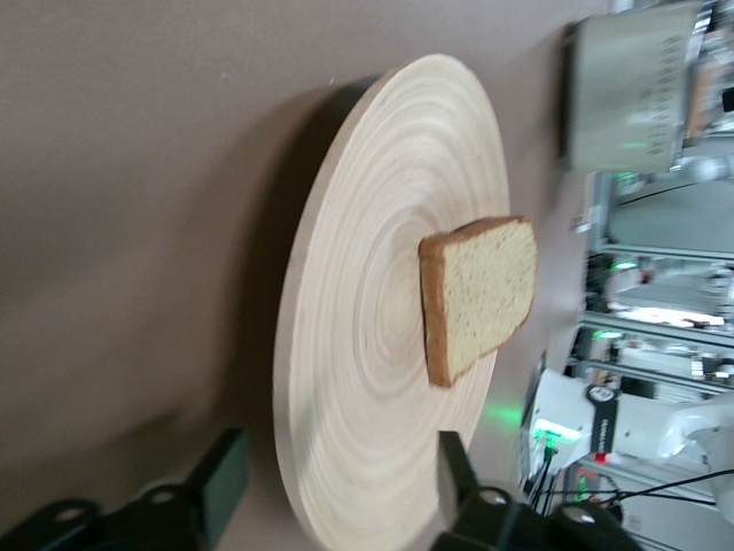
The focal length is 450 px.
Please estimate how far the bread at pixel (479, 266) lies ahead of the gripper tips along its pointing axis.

About 16.1 centimeters, forward only.

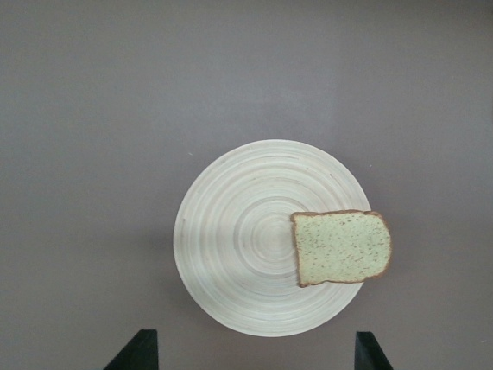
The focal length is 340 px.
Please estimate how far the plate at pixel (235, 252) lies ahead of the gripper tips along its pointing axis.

About 35.0 centimeters, forward only.

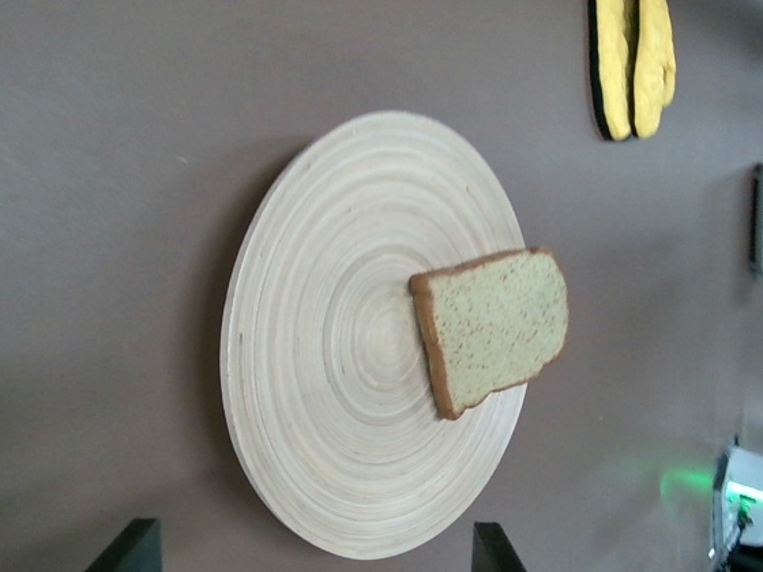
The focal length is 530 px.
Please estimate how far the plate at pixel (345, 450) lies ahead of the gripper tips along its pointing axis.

About 18.4 centimeters, forward only.

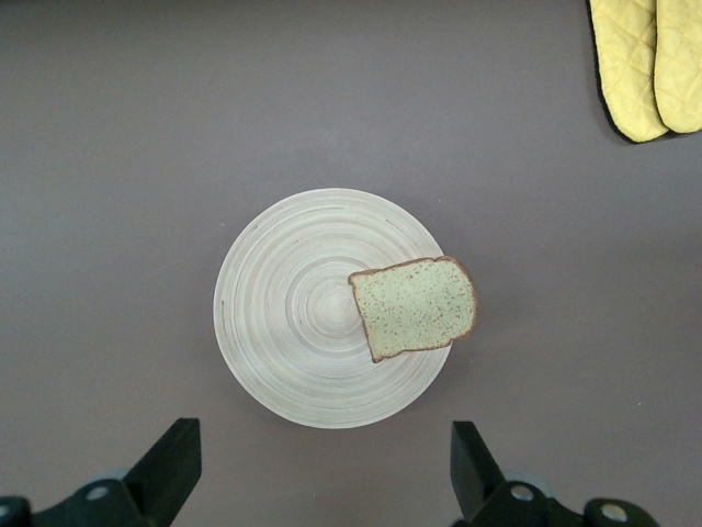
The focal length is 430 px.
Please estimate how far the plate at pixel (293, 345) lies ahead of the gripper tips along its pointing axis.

About 37.8 centimeters, forward only.

